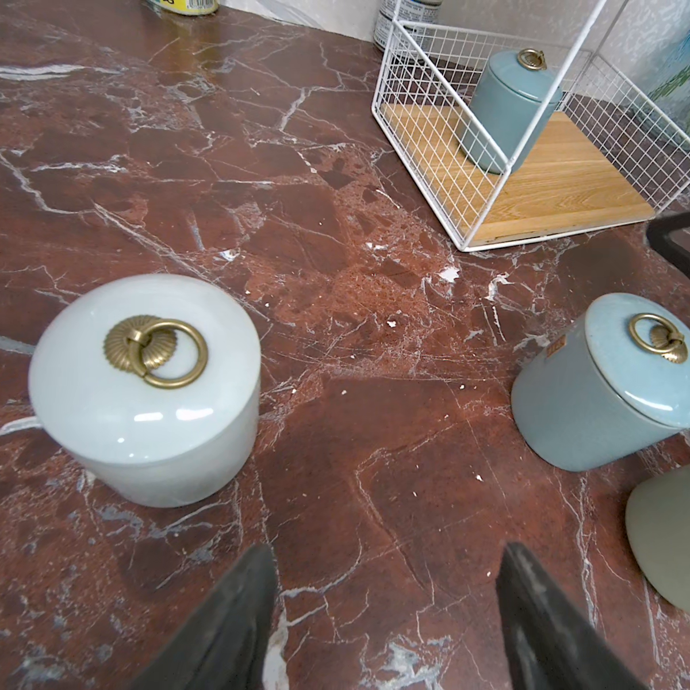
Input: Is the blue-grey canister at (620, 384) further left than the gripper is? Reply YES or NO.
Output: NO.
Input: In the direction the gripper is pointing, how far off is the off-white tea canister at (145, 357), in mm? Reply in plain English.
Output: Only counting the approach direction, the off-white tea canister at (145, 357) is forward of the fingertip plane by 51 mm.
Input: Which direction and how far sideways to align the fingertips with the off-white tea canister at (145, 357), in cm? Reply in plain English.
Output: To line the gripper up with the off-white tea canister at (145, 357), it needs to move 8.1 cm to the left.
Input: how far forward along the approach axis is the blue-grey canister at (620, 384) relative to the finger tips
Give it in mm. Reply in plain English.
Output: To be level with the blue-grey canister at (620, 384), the gripper must still advance 105 mm.
